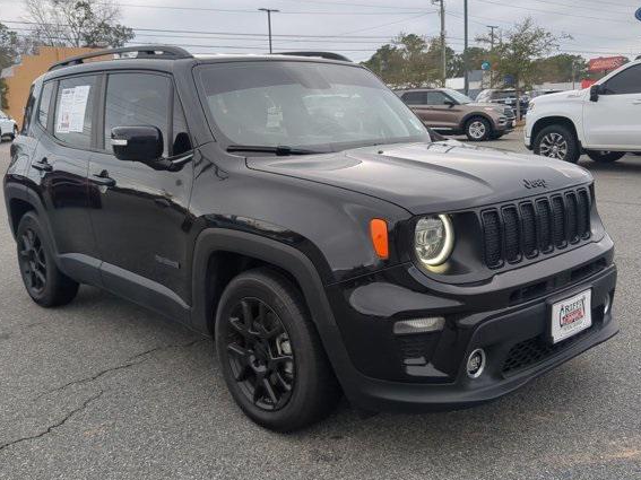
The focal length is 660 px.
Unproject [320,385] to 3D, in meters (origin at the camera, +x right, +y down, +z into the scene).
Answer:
(0.00, 0.63, 2.83)

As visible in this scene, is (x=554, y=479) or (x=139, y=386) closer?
(x=554, y=479)

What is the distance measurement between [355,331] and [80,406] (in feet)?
5.58

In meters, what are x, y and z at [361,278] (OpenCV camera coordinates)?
(0.16, 0.15, 2.60)

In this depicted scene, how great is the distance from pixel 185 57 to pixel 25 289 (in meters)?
3.04

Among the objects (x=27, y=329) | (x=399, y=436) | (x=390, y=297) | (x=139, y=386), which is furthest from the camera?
(x=27, y=329)

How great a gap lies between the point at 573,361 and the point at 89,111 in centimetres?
336

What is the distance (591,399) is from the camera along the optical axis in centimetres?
327

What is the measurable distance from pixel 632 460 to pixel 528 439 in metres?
0.42

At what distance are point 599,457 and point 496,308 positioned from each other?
0.81 m

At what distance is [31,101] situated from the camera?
5.20 meters

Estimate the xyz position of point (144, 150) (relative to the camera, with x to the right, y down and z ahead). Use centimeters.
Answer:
(-91, -46, 337)

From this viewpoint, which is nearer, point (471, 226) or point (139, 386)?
point (471, 226)

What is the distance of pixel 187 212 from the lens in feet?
10.9

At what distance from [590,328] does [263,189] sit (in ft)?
5.51

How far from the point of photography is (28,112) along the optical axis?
5182 mm

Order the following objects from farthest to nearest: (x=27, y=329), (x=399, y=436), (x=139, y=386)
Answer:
(x=27, y=329) → (x=139, y=386) → (x=399, y=436)

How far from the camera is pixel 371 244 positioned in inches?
102

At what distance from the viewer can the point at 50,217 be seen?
15.3 ft

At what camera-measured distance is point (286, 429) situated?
3.01 meters

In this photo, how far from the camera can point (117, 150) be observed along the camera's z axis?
135 inches

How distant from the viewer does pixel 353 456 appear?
2.86 m
